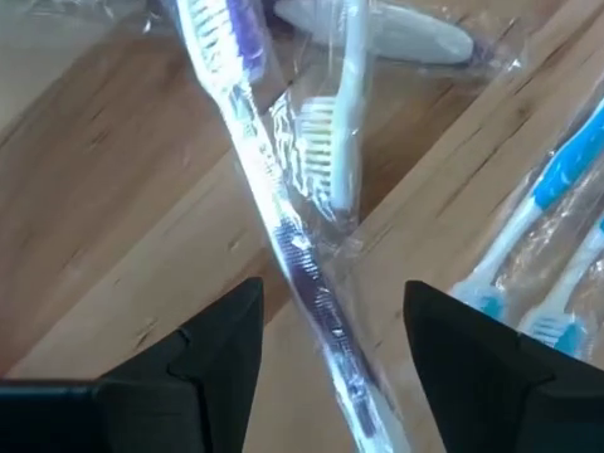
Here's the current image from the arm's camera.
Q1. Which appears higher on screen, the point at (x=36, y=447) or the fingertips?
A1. The fingertips.

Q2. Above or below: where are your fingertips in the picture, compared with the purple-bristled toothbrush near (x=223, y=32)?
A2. Below.

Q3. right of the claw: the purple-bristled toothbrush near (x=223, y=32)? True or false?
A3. False.

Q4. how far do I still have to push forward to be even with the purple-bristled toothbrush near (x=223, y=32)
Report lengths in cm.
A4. 0.5 centimetres.

